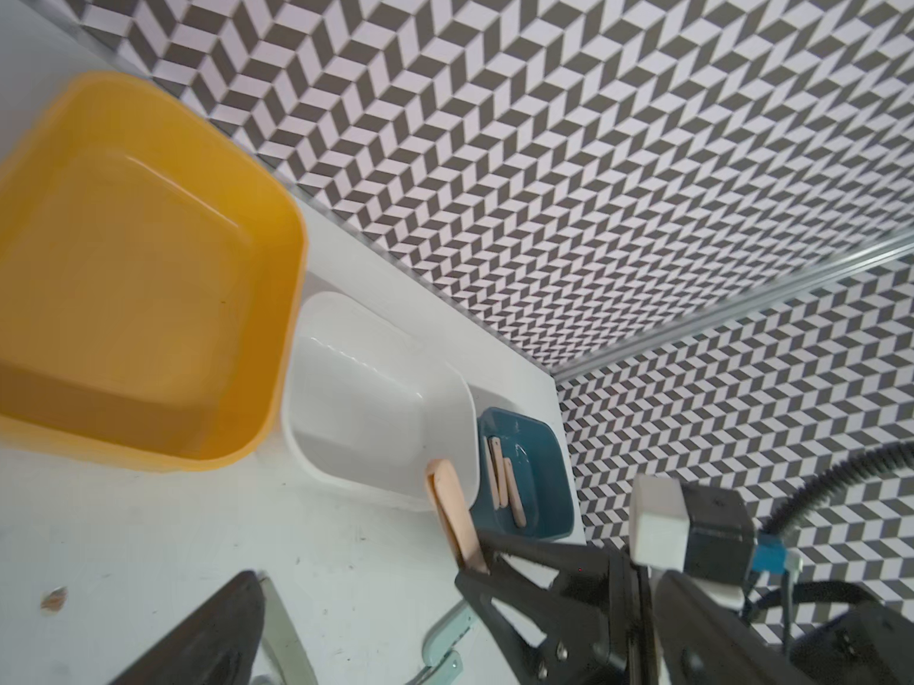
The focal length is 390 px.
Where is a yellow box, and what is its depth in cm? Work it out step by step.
Location: (99, 305)
Edge pixels: (20, 445), (246, 154)
Apparent size = √((246 − 20)² + (445 − 154)²) = 368 px
Actual size ≈ 24.4 cm
Depth = focal length × actual size / apparent size = 390 × 24.4 / 368 = 25.9 cm
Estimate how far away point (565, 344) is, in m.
0.902
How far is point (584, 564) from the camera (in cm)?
23.5
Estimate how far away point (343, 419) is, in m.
0.413
